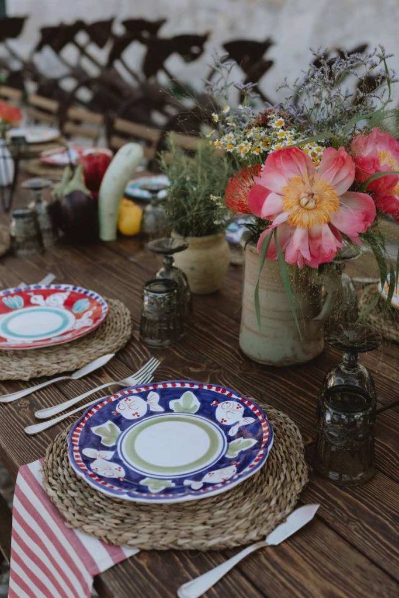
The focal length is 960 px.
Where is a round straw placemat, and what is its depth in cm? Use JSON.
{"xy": [187, 517], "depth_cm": 114.6}
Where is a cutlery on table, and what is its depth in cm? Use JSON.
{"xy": [68, 414], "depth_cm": 134.0}
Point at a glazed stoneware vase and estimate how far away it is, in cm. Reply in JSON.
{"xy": [280, 315], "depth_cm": 141.8}
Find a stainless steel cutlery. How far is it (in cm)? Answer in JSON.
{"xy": [122, 382], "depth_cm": 140.9}
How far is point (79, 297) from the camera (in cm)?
167.4
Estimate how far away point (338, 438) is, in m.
1.195
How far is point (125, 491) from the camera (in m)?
1.146
